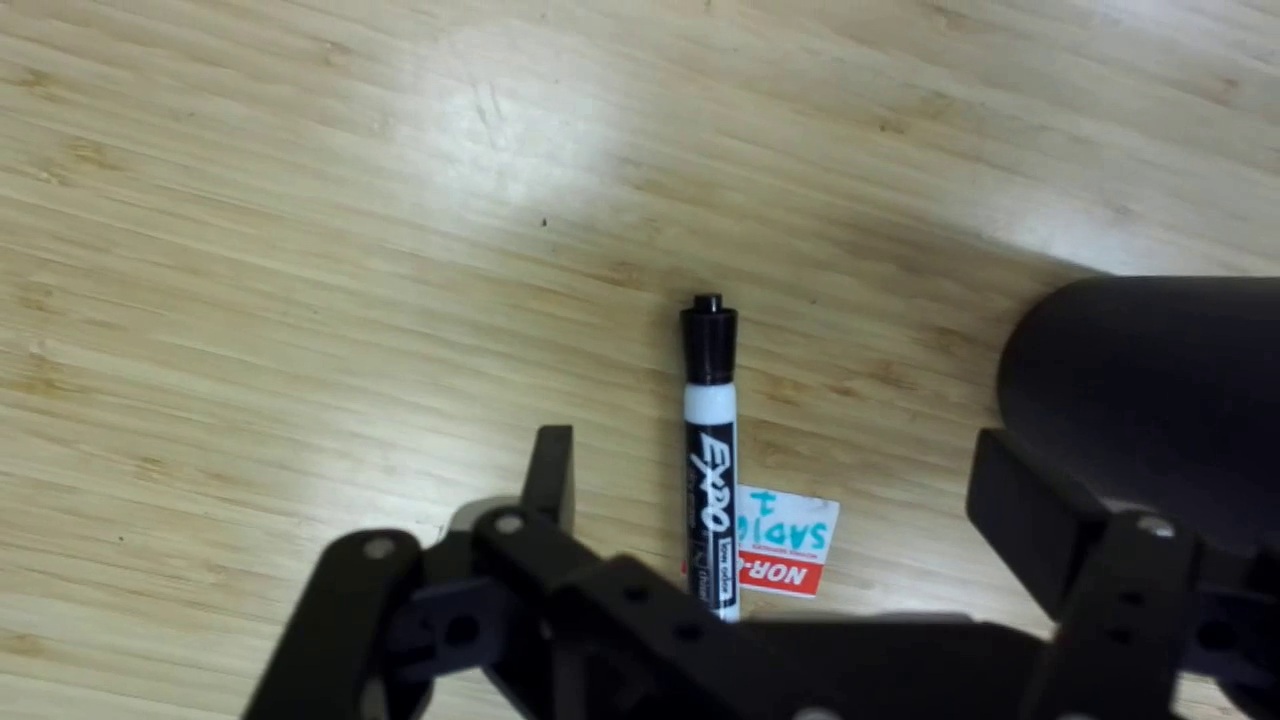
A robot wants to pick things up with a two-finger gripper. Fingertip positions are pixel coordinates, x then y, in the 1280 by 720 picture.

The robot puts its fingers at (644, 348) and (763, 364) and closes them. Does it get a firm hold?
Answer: Yes

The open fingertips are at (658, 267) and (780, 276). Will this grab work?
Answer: No

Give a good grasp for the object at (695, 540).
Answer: [[652, 446], [760, 440]]

